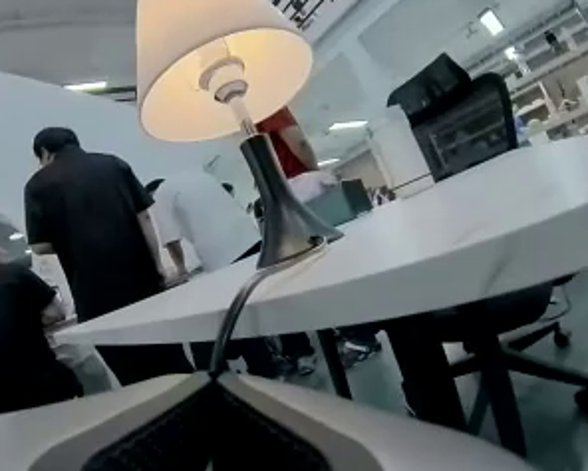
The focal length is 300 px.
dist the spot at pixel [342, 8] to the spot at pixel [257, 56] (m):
3.35
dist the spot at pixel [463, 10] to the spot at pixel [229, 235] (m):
3.91
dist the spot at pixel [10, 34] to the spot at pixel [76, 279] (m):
5.82
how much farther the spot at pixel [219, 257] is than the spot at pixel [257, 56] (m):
1.05
